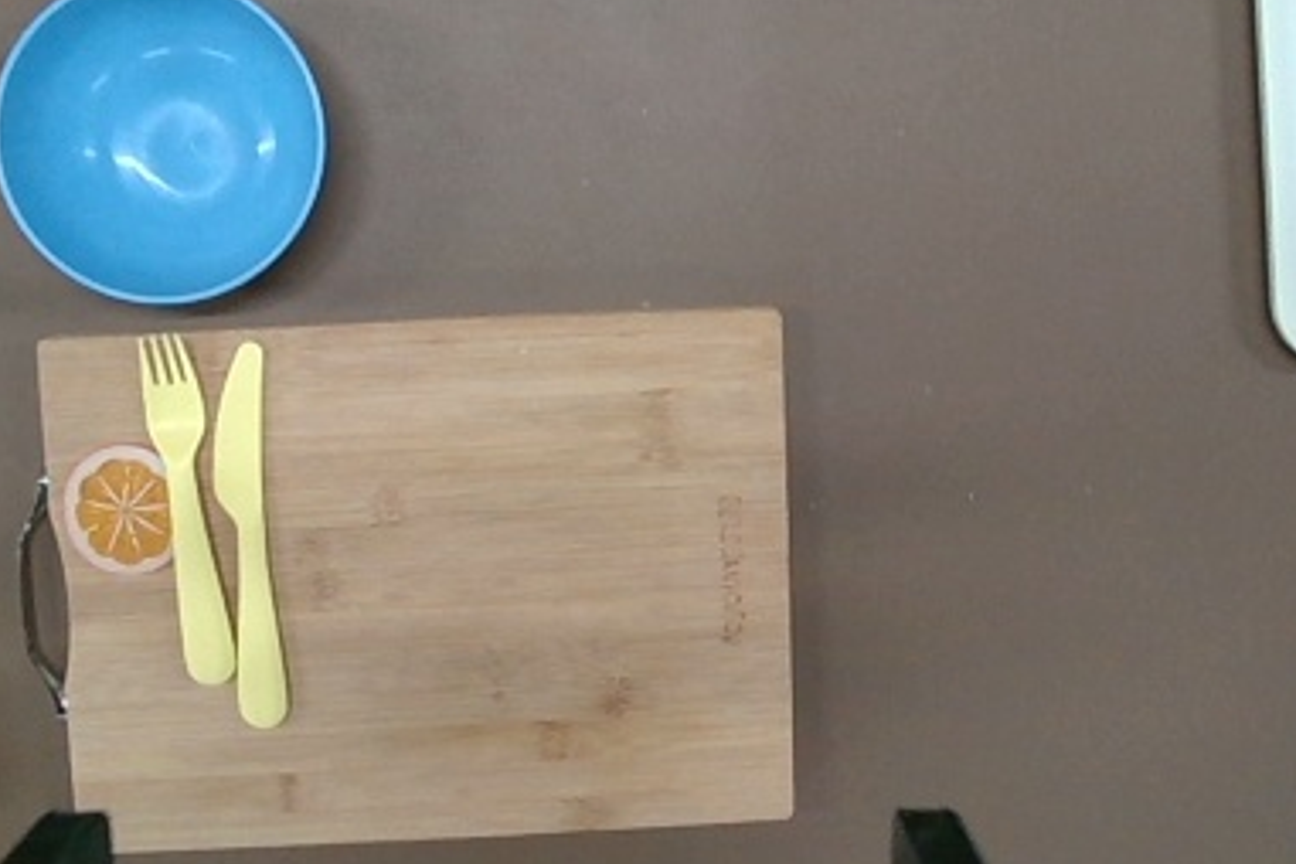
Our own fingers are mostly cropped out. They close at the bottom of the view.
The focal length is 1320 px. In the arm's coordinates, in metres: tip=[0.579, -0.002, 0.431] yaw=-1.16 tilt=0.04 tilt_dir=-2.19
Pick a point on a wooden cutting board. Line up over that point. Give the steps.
Wooden cutting board: at (528, 511)
Going straight down, the gripper lands at: (548, 367)
Error right in the picture ≈ -0.010 m
Error up in the picture ≈ -0.064 m
Picture right, in the arm's axes = (cos(yaw), sin(yaw)) = (cos(-1.16), sin(-1.16)) = (0.399, -0.917)
Picture up, in the arm's axes = (-sin(yaw), cos(yaw)) = (0.917, 0.399)
Move = error right * picture right + error up * picture up = -0.010 * (0.399, -0.917) + (-0.064) * (0.917, 0.399) = (-0.063, -0.016) m
Goal = tip + move = (0.579, -0.002) + (-0.063, -0.016) = (0.516, -0.018) m
Distance to move = sqrt((-0.063)^2 + (-0.016)^2) = 0.065 m
Lined up before the move (within 0.02 m)? 0.065 >= 0.02, so no
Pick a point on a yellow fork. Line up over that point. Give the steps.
Yellow fork: at (175, 403)
Going straight down, the gripper lands at: (548, 367)
Error right in the picture ≈ -0.164 m
Error up in the picture ≈ -0.011 m
Picture right, in the arm's axes = (cos(yaw), sin(yaw)) = (cos(-1.16), sin(-1.16)) = (0.399, -0.917)
Picture up, in the arm's axes = (-sin(yaw), cos(yaw)) = (0.917, 0.399)
Move = error right * picture right + error up * picture up = -0.164 * (0.399, -0.917) + (-0.011) * (0.917, 0.399) = (-0.076, 0.146) m
Goal = tip + move = (0.579, -0.002) + (-0.076, 0.146) = (0.503, 0.144) m
Distance to move = sqrt((-0.076)^2 + 0.146^2) = 0.165 m
Lined up before the move (within 0.02 m)? 0.165 >= 0.02, so no
